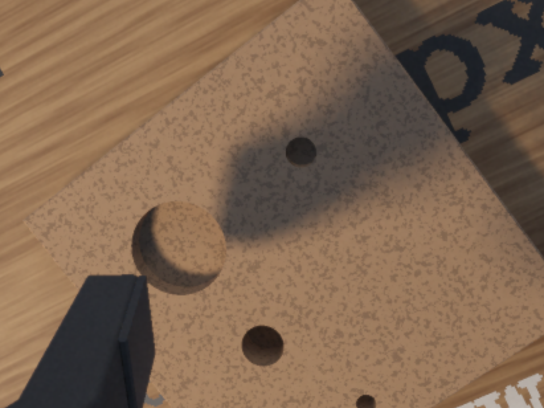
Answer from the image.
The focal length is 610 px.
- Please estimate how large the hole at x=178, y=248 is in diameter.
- ~2.2 cm.
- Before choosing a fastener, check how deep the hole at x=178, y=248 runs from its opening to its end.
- ~0.6 cm.
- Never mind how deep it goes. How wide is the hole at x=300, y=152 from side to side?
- ~0.7 cm.
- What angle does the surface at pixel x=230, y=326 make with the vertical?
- ~90 deg.
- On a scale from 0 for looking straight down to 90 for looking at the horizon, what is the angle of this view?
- ~12 deg.
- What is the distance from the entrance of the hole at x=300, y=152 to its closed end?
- ~0.4 cm.
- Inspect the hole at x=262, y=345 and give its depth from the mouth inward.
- ~1.0 cm.
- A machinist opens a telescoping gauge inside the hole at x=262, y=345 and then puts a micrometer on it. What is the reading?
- ~1.0 cm.
